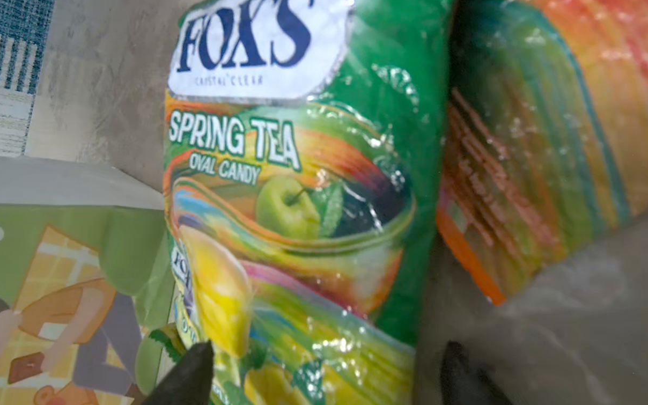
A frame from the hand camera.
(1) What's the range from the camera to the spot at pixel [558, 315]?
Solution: Approximately 3.4 in.
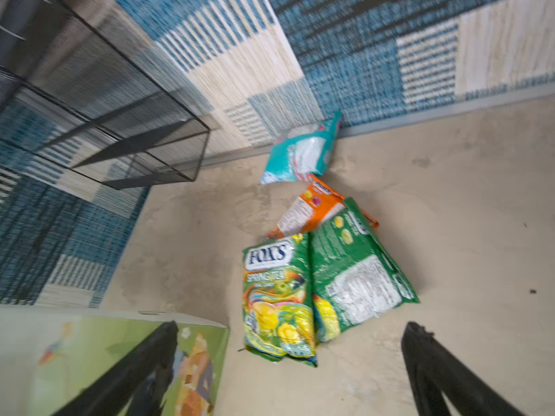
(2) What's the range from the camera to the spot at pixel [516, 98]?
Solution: Approximately 11.7 in.
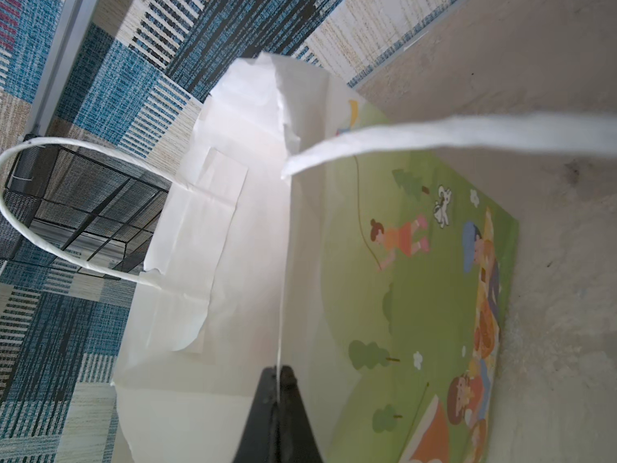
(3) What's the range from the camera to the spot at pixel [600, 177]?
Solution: Approximately 10.5 in.
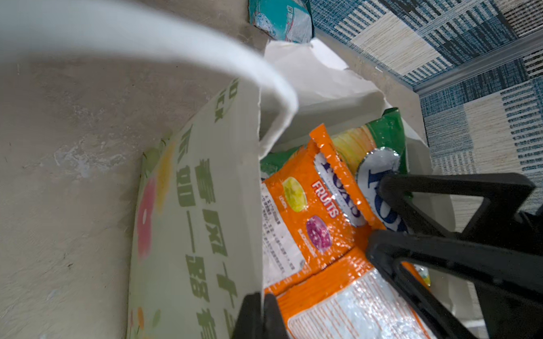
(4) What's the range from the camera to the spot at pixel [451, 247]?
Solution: Approximately 5.0 in.
